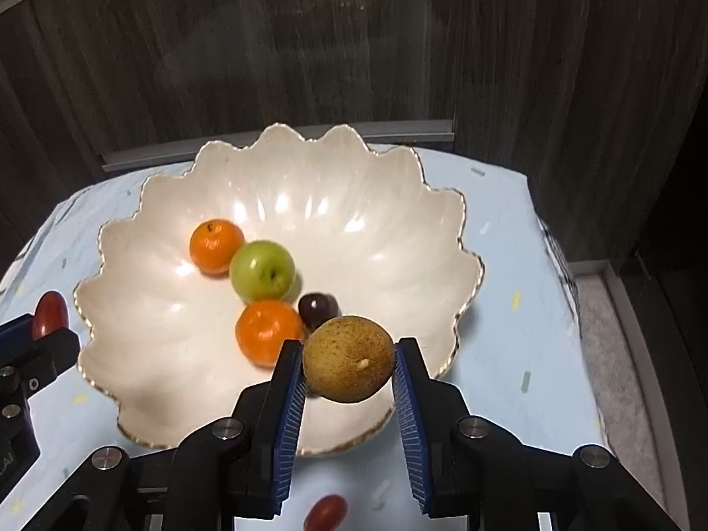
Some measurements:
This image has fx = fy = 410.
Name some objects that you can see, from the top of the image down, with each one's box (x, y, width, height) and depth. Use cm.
white scalloped bowl: [75, 124, 408, 331]; 34.6 cm
green apple: [229, 240, 66, 62]; 28.4 cm
dark purple fruit: [297, 292, 43, 40]; 27.6 cm

